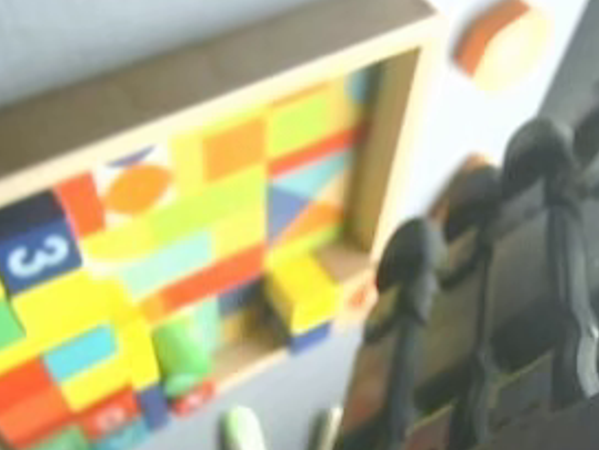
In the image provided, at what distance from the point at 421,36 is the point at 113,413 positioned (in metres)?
0.228

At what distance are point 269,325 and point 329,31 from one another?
207 mm

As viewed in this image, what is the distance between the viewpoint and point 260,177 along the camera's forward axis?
0.344 meters

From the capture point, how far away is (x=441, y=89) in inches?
15.37

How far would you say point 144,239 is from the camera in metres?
0.329

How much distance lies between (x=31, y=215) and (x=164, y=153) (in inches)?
2.60

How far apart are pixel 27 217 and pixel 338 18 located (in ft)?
0.443

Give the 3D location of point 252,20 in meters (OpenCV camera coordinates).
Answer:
(-0.016, -0.074, 0.286)

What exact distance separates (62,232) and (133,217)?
0.207ft

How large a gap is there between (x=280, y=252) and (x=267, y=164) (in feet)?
0.237

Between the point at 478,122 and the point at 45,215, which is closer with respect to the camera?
the point at 45,215

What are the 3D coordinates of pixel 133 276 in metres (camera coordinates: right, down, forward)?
(-0.075, 0.024, 0.342)

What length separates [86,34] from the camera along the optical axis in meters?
0.251

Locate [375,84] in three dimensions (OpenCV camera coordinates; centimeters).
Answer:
(3.6, -6.3, 34.4)

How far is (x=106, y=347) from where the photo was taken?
317 mm

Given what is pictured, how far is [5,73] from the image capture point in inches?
9.63

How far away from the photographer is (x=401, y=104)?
336mm

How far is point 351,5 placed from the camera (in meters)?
0.299

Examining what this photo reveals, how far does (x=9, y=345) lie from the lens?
0.916ft
